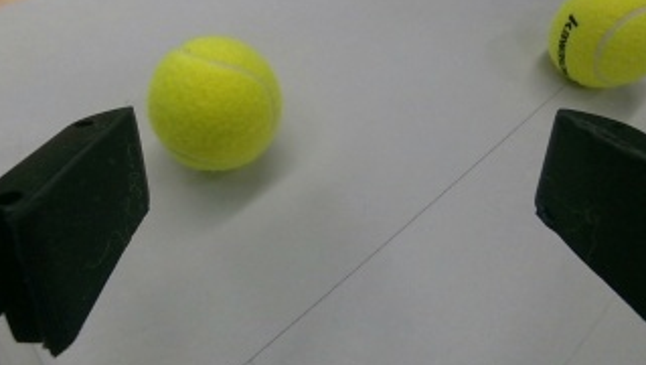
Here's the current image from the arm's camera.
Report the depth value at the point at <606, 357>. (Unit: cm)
Somewhere near 20.1 cm.

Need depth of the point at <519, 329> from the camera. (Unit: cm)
Roughly 20.4 cm from the viewpoint.

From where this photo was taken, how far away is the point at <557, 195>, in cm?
Estimated at 9.0 cm.

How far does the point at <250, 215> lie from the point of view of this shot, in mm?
Maybe 224 mm.

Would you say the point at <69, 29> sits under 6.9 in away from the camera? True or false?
False

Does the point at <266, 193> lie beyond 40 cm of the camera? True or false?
False

